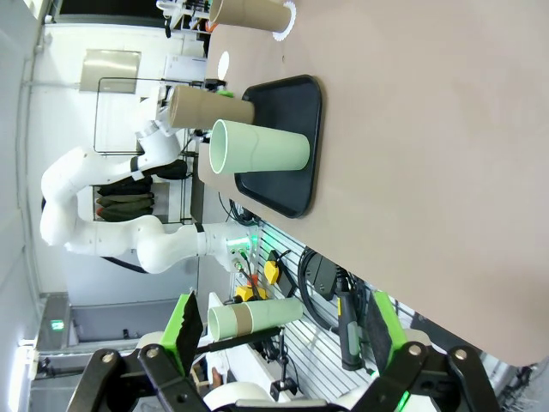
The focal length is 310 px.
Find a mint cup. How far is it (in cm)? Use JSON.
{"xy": [243, 148], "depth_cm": 45.9}
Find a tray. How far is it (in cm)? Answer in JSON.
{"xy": [288, 103], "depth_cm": 58.4}
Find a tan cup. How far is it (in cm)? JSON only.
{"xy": [263, 15], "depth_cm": 54.2}
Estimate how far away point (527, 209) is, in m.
0.227
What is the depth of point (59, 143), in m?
3.410
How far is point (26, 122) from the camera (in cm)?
298.3
